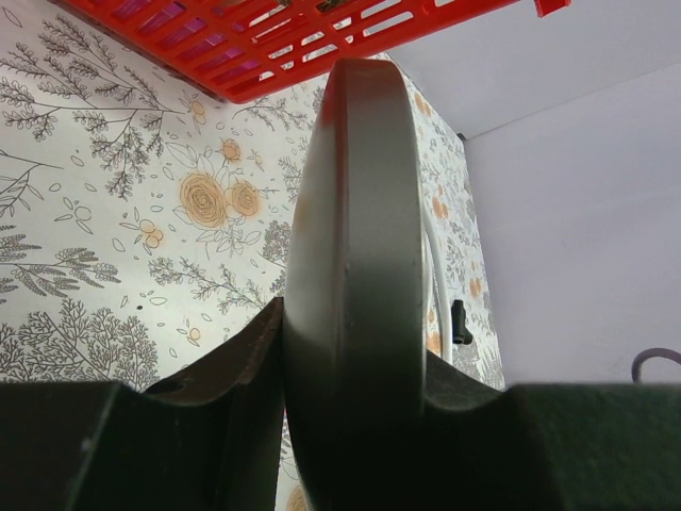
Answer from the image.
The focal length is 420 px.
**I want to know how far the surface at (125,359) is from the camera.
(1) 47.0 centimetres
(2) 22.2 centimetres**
2

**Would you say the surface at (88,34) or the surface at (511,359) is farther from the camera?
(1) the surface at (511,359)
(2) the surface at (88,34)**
1

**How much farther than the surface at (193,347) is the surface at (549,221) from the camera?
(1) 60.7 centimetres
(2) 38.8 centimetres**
1

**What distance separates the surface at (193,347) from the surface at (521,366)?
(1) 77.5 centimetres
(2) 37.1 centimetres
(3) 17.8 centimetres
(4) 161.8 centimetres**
1

